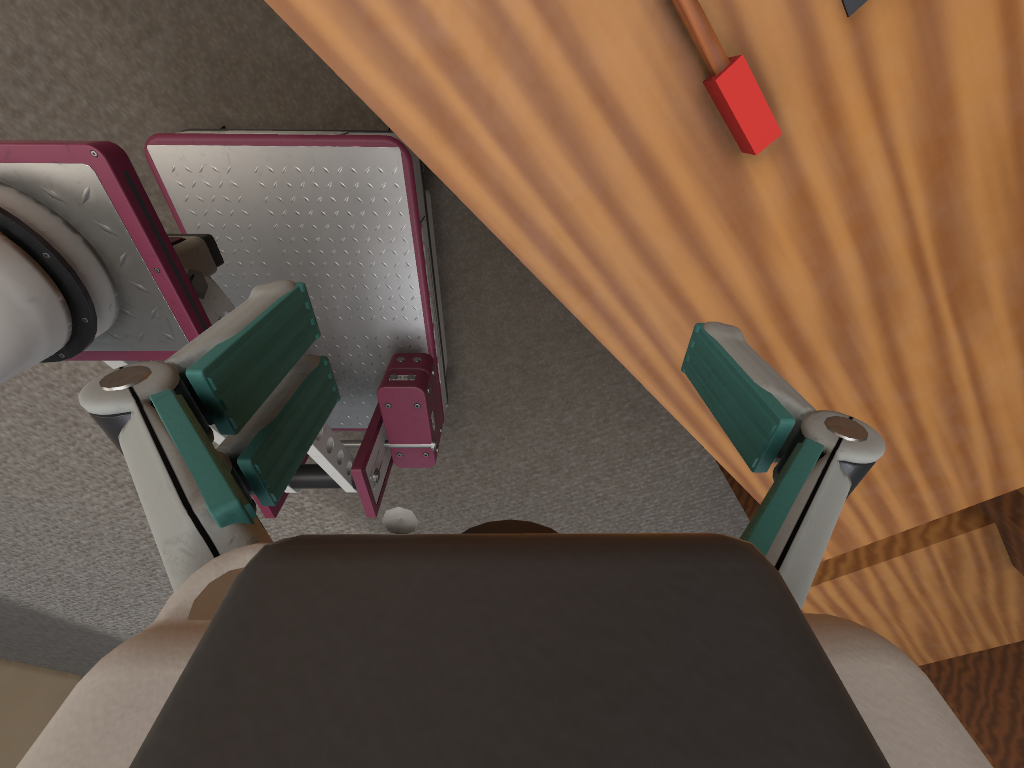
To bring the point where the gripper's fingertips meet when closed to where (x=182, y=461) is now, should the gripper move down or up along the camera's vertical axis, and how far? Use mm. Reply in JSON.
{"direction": "down", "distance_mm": 25}

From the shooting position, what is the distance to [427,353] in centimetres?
107.7

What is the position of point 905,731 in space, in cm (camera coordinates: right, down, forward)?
(3.2, 2.8, 3.2)

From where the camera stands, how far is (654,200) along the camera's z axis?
37.8 cm

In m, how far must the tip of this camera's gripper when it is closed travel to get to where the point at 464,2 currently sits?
0.318

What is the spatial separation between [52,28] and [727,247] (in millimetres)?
1437

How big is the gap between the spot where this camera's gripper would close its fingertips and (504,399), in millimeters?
1353

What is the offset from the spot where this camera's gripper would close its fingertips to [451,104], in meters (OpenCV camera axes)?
(-0.049, -0.221, 0.199)

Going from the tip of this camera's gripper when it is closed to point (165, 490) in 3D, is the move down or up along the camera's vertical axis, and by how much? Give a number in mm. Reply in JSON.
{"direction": "down", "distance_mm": 29}

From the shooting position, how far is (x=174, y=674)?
35 millimetres

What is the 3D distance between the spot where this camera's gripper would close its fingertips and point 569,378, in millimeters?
1314

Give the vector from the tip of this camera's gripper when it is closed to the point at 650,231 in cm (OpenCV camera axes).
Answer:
(14.0, -14.0, 26.3)

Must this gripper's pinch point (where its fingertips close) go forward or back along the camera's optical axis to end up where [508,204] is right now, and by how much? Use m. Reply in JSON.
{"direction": "forward", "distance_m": 0.246}

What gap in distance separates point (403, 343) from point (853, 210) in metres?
0.918

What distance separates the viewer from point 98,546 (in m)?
2.021

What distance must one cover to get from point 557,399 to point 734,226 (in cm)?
111.5

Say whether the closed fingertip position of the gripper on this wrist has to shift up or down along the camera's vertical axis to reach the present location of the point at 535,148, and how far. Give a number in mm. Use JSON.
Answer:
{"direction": "up", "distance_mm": 196}

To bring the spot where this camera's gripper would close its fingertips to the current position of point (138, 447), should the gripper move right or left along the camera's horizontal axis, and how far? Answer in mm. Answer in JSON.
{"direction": "left", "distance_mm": 62}

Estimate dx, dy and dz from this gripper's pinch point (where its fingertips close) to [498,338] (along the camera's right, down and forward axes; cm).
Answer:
(-4.4, -14.0, 119.4)

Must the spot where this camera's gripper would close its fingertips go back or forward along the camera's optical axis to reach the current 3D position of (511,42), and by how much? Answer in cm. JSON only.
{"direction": "forward", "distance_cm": 17.6}
